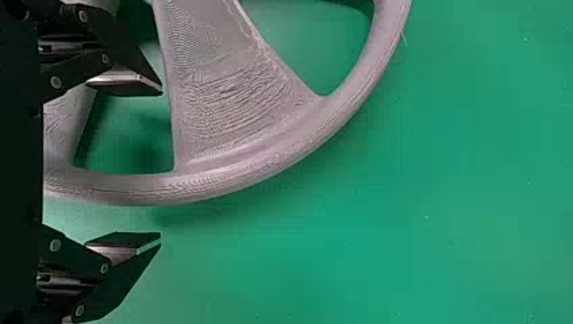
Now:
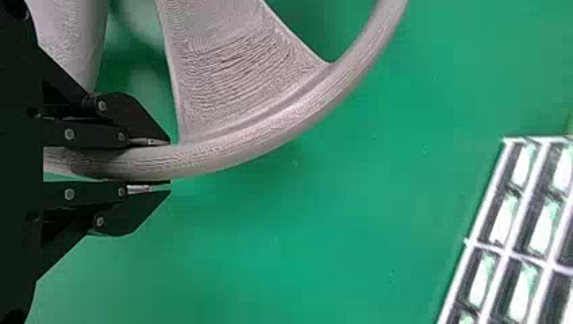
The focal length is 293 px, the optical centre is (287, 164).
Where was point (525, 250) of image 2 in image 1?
out of view
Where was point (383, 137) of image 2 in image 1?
[546, 186]
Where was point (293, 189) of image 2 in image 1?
[424, 251]
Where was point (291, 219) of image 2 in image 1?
[419, 289]
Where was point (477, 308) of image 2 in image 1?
out of view
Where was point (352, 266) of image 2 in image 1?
out of view
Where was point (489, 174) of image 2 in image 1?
out of view
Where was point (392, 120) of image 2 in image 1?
[560, 164]
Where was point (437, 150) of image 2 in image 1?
out of view
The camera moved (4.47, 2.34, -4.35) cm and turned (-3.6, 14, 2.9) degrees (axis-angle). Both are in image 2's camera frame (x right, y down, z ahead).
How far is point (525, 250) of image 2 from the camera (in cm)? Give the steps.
Same point in image 1: out of view, so can't triangulate
Depth by eye ≈ 33.7 cm
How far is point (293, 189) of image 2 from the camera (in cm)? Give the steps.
Same point in image 1: (424, 251)
Lens distortion: small
Corrected for the turn = (424, 251) rotated by (3.6, -14, -2.9) degrees = (346, 221)
Shift in x = 346 − 293 = 53 px
Pixels from centre = 346 − 287 = 59 px
Depth = (focal length × move right − pixels from centre × move ahead) ÷ shift = (293 × 4.47 − 59 × (-4.35)) ÷ 53 = (1309.71 − (-256.65)) ÷ 53 = 1566.36 ÷ 53 = 29.6 cm
